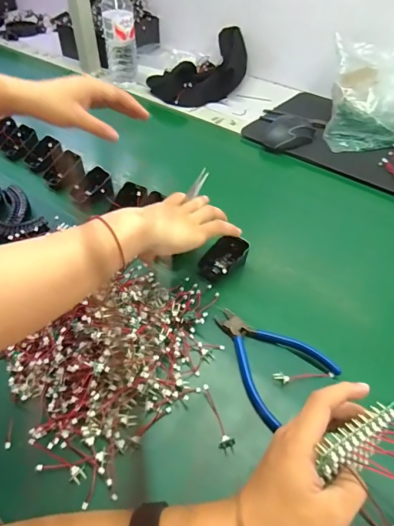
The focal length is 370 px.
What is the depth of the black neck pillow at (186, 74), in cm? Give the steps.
Edges: (153, 95), (243, 37)
Actual size ≈ 26.2 cm
Size in the image = sqrt((243 - 153)^2 + (95 - 37)^2) = 107 px
Distance = focal length * actual size / size in the image = 370 * 26.2 / 107 = 90.6 cm
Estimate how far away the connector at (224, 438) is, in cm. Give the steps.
Edges: (208, 388), (226, 454)
Actual size ≈ 6.9 cm
Size in the image = sqrt((226 - 208)^2 + (454 - 388)^2) = 68 px
Distance = focal length * actual size / size in the image = 370 * 6.9 / 68 = 37.5 cm
